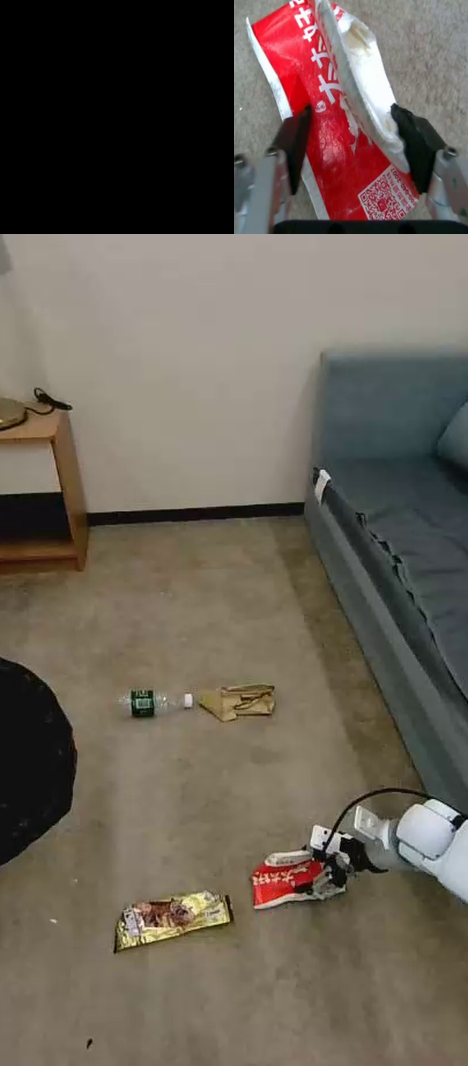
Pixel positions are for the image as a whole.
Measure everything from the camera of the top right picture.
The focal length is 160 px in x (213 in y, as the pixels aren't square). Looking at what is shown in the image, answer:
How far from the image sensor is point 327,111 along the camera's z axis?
0.411 ft

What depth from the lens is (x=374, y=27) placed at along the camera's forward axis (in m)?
0.155

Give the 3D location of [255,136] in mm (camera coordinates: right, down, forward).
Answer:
(-83, 12, 130)

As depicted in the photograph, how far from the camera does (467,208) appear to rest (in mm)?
66

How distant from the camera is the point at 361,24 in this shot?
12.9 centimetres

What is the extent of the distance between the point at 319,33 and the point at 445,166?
110 millimetres

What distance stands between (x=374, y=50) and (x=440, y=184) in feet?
0.283

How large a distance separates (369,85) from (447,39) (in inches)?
3.88

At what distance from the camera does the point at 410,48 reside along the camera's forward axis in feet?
0.522

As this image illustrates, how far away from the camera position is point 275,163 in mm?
70

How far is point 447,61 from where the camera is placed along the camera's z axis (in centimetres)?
16.4

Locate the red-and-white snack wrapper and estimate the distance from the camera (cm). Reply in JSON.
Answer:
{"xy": [334, 107], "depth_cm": 12.6}

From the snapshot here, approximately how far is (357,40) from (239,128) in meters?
0.114

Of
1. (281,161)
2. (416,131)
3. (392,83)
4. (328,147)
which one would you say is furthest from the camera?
(392,83)

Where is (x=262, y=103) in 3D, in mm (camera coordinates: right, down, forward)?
(-78, -9, 134)

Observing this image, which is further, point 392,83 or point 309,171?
point 392,83

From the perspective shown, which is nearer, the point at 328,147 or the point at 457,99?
the point at 328,147

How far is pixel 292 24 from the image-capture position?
0.128 meters
